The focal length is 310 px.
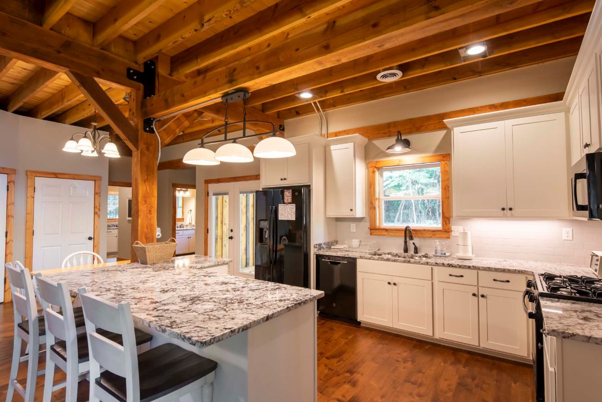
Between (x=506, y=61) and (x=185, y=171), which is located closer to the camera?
(x=506, y=61)

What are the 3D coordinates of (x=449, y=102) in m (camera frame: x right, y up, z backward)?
(1.69, 1.12, -3.59)

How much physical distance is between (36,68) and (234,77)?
2.83m

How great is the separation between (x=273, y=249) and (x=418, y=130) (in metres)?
2.31

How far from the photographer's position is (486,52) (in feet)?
9.21

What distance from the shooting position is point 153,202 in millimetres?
3283

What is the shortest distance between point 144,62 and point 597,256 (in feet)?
14.4

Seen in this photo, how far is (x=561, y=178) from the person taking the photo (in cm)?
273

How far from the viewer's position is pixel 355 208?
3891mm

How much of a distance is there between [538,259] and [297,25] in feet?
10.2

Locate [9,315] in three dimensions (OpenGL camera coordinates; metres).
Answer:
(-3.65, -1.43, -3.94)

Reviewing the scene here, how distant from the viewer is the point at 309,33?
2197mm

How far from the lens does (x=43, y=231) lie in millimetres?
4848

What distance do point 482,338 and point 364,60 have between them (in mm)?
2827

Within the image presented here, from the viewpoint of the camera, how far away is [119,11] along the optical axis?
2504mm

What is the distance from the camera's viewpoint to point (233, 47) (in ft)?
9.29

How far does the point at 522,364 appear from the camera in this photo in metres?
2.77

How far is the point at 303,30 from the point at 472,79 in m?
1.96

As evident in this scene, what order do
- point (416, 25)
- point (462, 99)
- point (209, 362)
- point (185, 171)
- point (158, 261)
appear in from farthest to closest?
1. point (185, 171)
2. point (462, 99)
3. point (158, 261)
4. point (416, 25)
5. point (209, 362)

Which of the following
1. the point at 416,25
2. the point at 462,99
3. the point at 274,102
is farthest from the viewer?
the point at 274,102

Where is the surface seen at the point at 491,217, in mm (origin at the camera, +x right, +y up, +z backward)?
(1829, -159, -3014)

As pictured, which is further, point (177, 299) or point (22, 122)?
point (22, 122)

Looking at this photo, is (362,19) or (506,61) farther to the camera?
(506,61)
